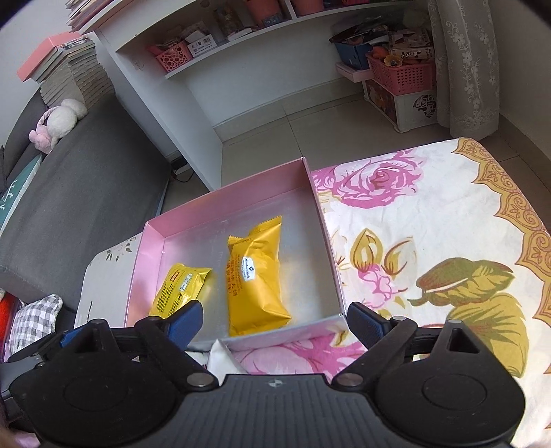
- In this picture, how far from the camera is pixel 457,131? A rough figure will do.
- About 57 centimeters.
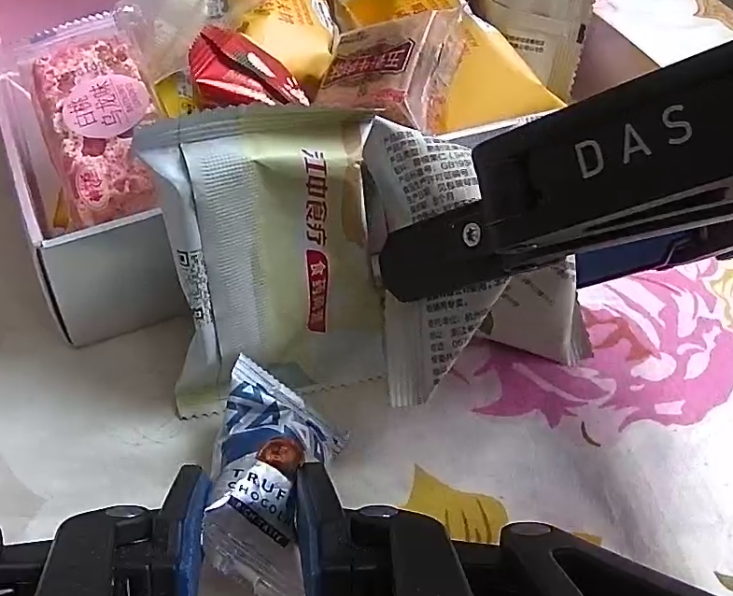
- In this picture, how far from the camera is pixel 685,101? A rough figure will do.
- About 10 centimeters.
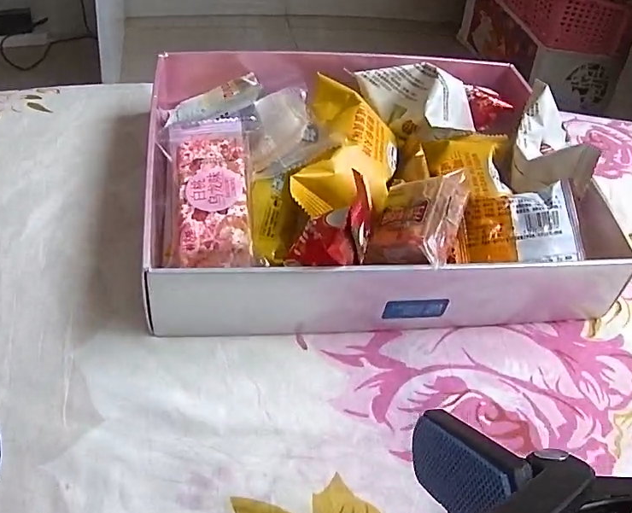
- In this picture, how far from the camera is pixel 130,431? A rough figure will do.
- About 26 centimeters.
